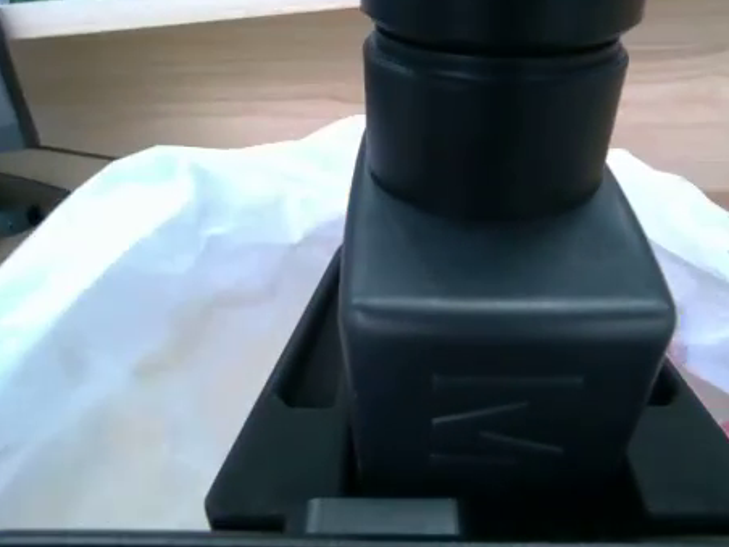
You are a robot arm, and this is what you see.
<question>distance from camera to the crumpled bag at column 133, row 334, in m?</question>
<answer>About 0.135 meters</answer>
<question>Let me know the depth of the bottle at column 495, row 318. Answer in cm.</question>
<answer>About 5.4 centimeters</answer>
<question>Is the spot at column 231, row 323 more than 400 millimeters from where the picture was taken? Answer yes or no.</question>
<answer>No</answer>
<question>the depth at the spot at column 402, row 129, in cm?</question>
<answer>About 6.3 centimeters</answer>
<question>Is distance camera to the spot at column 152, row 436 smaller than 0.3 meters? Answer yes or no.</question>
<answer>Yes</answer>
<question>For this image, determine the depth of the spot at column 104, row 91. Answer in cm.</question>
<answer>About 44.6 centimeters</answer>
